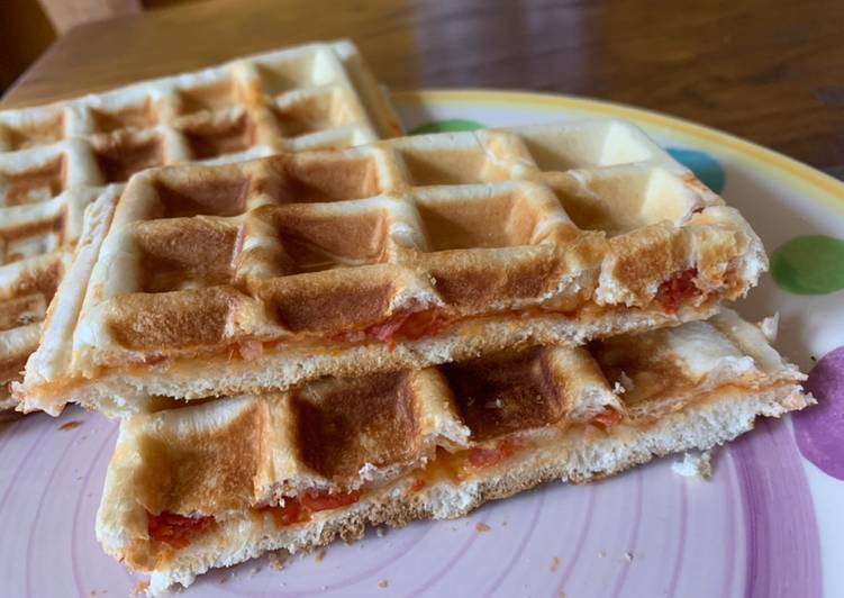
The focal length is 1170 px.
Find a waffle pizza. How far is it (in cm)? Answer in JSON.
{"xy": [382, 261], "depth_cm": 20.6}
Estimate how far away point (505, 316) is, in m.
0.20
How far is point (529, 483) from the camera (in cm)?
20.8
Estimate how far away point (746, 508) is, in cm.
19.8
